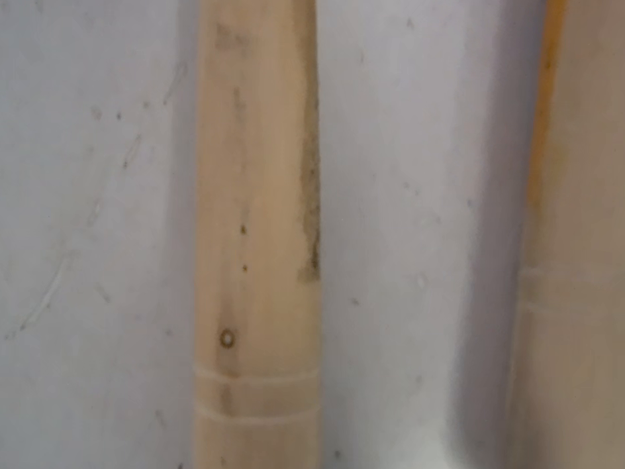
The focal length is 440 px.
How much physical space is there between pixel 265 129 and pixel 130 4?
4.6cm

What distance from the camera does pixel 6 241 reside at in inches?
3.64

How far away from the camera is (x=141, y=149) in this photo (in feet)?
0.31

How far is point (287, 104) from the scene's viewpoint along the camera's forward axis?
3.04 inches

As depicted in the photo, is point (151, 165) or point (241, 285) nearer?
point (241, 285)

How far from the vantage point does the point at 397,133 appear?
0.10 metres

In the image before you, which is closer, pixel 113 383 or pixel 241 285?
pixel 241 285

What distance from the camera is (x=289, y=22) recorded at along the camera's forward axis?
78 mm

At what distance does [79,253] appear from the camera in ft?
0.31

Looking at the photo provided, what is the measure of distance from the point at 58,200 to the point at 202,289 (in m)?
0.04

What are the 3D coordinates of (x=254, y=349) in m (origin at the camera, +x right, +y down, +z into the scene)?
(-0.010, 0.018, 0.073)

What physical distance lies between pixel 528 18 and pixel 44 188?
0.348 ft

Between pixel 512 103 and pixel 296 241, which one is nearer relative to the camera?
pixel 296 241

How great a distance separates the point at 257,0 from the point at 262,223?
3.5cm

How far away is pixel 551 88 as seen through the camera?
86 millimetres

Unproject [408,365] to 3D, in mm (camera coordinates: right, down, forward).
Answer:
(20, 27, 98)

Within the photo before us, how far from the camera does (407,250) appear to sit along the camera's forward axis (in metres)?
0.10

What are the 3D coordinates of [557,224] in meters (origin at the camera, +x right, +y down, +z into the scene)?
(0.042, -0.001, 0.083)

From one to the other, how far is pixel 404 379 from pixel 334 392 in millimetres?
15

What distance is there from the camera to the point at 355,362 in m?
0.10

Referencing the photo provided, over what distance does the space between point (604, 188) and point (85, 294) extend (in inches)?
3.99
